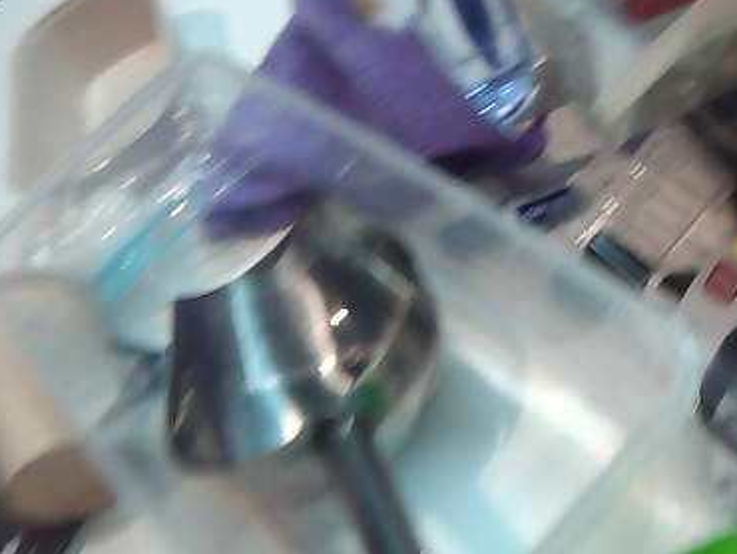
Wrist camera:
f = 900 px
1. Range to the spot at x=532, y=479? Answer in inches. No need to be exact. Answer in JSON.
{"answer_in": 13}
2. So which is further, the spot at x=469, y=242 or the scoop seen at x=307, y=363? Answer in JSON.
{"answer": "spot at x=469, y=242"}
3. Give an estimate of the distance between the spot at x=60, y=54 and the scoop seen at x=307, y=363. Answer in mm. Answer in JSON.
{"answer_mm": 388}
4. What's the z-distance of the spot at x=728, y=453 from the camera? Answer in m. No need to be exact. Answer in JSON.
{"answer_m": 0.28}
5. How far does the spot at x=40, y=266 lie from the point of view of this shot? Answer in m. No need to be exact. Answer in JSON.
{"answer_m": 0.45}
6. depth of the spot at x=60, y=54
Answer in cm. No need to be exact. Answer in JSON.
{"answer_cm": 62}
